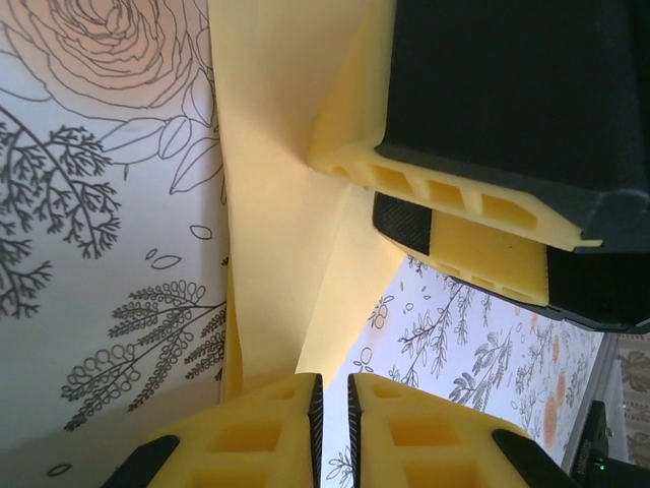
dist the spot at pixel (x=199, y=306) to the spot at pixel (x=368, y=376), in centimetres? distance from the spot at pixel (x=199, y=306) to the spot at pixel (x=368, y=376) is roughly 4.0 cm
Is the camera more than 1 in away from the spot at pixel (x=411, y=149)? yes
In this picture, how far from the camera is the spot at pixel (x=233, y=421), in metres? The camera is separated from the spot at pixel (x=233, y=421) by 0.070 m.
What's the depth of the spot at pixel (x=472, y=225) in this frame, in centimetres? The depth of the spot at pixel (x=472, y=225) is 12.9 cm.
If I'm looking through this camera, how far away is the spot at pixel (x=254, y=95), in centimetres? The depth of the spot at pixel (x=254, y=95) is 9.8 cm.
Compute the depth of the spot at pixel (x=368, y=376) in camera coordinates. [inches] The distance from the camera to the spot at pixel (x=368, y=376) is 3.4 in.
